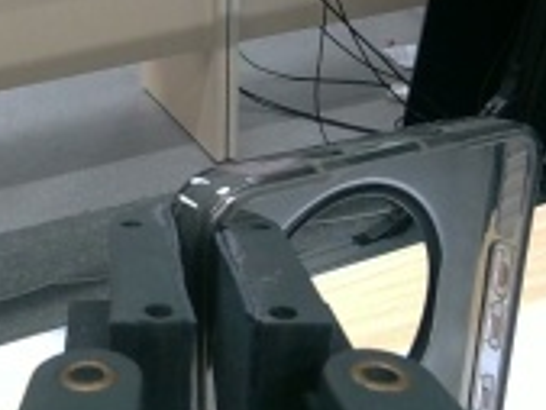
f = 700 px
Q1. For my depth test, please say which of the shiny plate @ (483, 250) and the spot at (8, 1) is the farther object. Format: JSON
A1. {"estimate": "spot at (8, 1)"}

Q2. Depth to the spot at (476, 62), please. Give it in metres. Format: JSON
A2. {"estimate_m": 1.59}

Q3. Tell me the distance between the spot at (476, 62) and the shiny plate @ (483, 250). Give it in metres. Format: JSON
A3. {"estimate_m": 1.50}

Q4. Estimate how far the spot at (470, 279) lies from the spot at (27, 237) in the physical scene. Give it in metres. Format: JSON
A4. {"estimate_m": 1.61}

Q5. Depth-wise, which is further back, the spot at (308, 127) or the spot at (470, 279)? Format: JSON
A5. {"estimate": "spot at (308, 127)"}

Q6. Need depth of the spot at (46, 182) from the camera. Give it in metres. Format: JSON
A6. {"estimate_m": 1.86}

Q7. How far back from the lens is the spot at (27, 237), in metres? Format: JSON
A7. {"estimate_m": 1.65}

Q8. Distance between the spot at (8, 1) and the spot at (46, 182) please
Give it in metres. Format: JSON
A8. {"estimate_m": 0.57}

